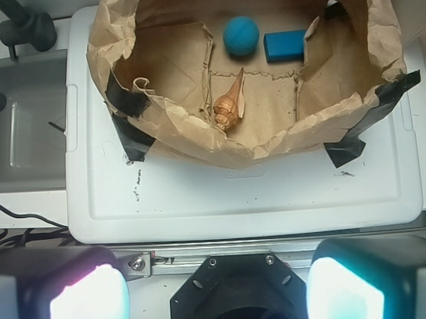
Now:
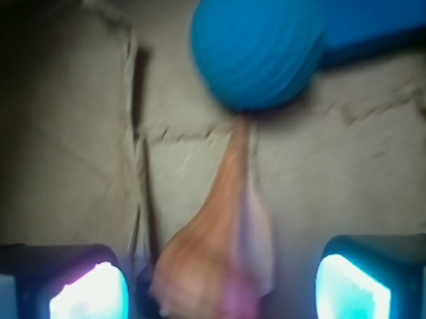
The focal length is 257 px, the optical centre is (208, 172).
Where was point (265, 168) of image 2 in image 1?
[245, 88]
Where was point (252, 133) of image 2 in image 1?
[243, 77]
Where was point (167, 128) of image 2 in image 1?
[217, 71]
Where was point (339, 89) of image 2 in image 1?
[271, 69]
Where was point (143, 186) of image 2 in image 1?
[208, 87]
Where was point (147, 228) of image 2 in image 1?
[207, 100]
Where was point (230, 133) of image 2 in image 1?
[236, 76]
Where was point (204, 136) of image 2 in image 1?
[228, 76]
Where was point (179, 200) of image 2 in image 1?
[218, 93]
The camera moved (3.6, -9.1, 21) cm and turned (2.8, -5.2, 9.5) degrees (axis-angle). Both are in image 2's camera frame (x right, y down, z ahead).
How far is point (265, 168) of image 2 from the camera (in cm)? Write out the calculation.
Match in image 1: (245, 88)
Lens distortion: small
Without the rotation = (245, 88) rotated by (-2.8, 5.2, -9.5) degrees = (255, 94)
Parallax in y = 94 − 168 = -74 px
Pixels from centre = 94 − 172 = -78 px
Depth = (focal length × move down − pixels from centre × move ahead) ÷ parallax = (257 × (-9.1) − (-78) × 21) ÷ (-74) = (-2338.7 − (-1638)) ÷ (-74) = -700.7 ÷ (-74) = 9.5 cm
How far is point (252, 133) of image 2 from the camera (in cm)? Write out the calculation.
Match in image 1: (243, 77)
Lens distortion: small
Without the rotation = (243, 77) rotated by (-2.8, 5.2, -9.5) degrees = (251, 83)
Parallax in y = 83 − 133 = -50 px
Pixels from centre = 83 − 172 = -89 px
Depth = (focal length × move down − pixels from centre × move ahead) ÷ parallax = (257 × (-9.1) − (-89) × 21) ÷ (-50) = (-2338.7 − (-1869)) ÷ (-50) = -469.7 ÷ (-50) = 9.4 cm
